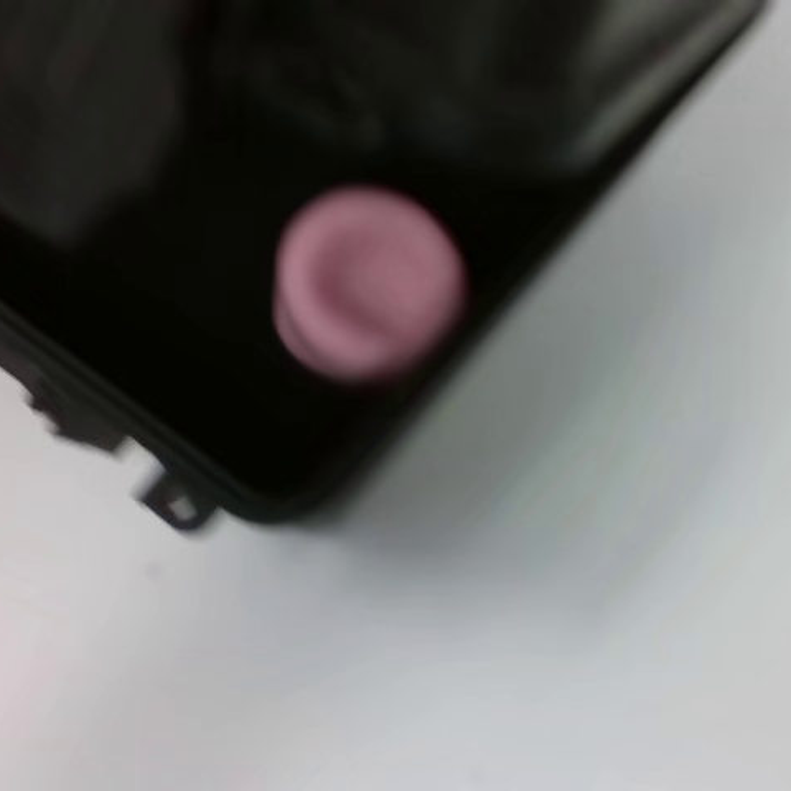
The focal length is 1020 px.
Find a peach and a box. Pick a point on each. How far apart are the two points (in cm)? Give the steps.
Peach: pixel (366, 285), depth ≈ 31.2 cm
Box: pixel (107, 198), depth ≈ 34.2 cm
Gap across the image ≈ 9.2 cm
Depth gap = 34.2 - 31.2 = 3.0 cm
Total distance = sqrt(gap across the image^2 + depth gap^2) = sqrt(9.2^2 + 3.0^2) = 9.7 cm
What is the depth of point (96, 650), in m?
0.328
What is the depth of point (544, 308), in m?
0.340
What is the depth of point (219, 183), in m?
0.343
